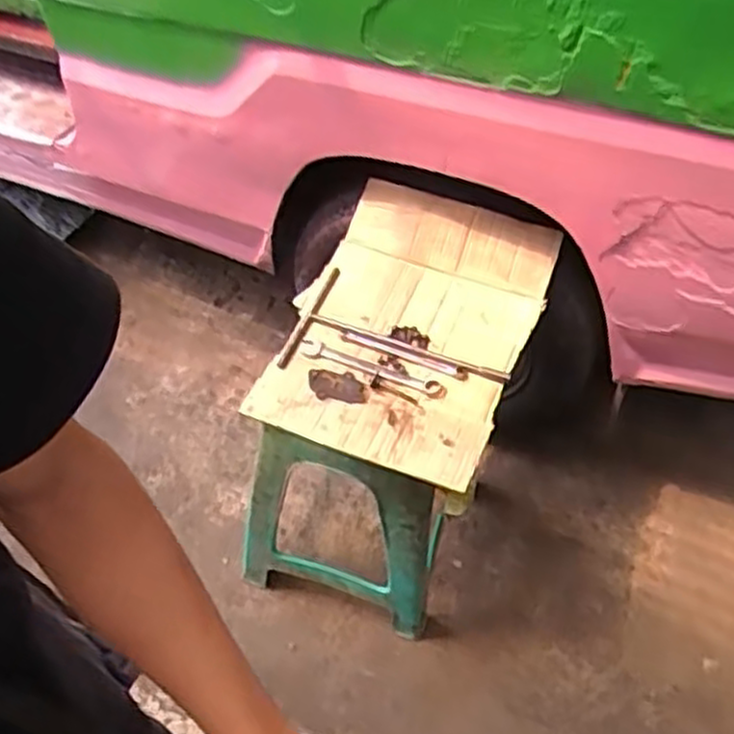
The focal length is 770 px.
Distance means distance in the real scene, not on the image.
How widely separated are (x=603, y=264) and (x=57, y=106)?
3.530 feet

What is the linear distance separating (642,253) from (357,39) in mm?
448

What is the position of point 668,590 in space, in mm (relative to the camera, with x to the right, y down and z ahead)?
(524, 389, 1336)

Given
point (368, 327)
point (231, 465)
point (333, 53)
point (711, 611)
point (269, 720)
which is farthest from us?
point (231, 465)

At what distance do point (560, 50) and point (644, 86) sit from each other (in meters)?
0.100

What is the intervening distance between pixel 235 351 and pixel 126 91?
602mm

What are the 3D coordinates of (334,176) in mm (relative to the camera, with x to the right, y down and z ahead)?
(-49, -291, 1179)

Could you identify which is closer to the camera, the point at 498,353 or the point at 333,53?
the point at 333,53

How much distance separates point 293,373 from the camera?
1030 mm

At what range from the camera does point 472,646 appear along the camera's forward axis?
1282 mm

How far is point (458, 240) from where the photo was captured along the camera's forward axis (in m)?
1.116

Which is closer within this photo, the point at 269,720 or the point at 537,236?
the point at 269,720

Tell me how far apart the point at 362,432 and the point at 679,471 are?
30.03 inches

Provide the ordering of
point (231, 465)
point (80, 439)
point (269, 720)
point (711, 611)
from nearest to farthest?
1. point (80, 439)
2. point (269, 720)
3. point (711, 611)
4. point (231, 465)

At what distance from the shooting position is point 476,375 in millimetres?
1021

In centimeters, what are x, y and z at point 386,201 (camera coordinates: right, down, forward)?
(2.9, -24.3, 113.2)

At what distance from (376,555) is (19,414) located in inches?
41.53

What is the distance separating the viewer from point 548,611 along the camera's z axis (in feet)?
4.331

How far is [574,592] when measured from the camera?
1.338 metres

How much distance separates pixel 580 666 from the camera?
1.261 meters

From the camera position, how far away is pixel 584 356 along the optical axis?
1155 mm

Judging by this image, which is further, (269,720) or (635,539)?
(635,539)

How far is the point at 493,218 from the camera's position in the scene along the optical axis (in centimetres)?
109.7
